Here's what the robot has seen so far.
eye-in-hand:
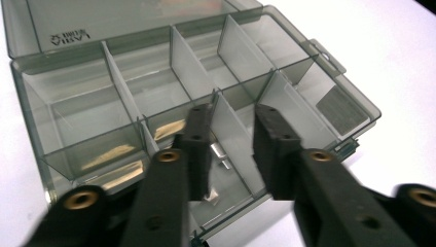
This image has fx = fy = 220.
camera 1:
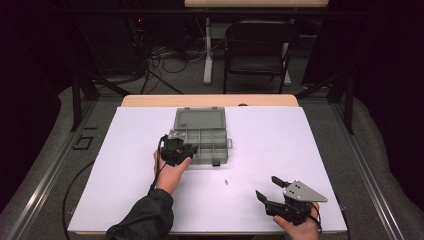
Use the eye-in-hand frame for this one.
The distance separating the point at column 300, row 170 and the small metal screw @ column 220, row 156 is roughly 0.090 m.
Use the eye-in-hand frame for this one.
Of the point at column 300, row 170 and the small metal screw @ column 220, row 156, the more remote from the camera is the small metal screw @ column 220, row 156.
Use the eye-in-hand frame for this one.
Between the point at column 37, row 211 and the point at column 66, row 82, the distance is 0.085 m.
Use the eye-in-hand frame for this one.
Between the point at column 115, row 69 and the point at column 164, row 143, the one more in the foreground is the point at column 115, row 69.
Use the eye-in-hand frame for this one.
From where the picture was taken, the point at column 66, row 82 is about 0.155 m away.
